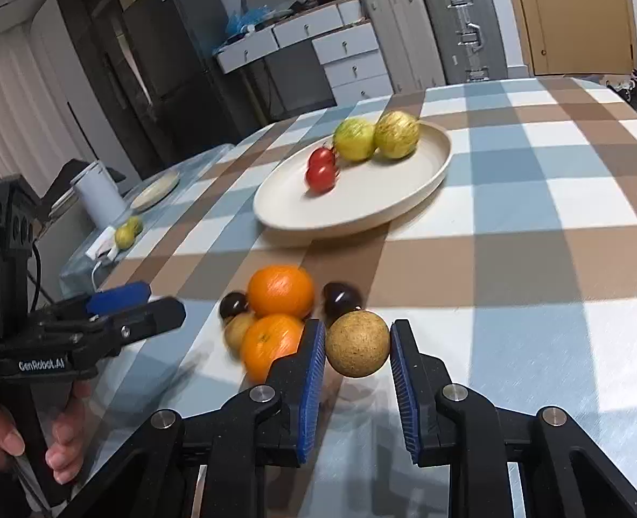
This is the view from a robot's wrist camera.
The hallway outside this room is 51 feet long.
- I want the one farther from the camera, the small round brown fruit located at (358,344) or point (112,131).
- point (112,131)
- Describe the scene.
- A black gripper with blue pads holds a small round brown object above a table with a blue, brown and white checked cloth. Two orange fruits and some darker round items lie behind it, and a pale plate farther back holds two yellow-green fruits and small red ones. Another gripper and part of a hand are at the left, with cabinets and drawers in the background.
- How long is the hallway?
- 51 feet
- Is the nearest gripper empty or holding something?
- It is holding a small round brown object between its two jaws.
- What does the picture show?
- It shows a gripper holding a small round object over a checked tablecloth with fruit and a plate on it.
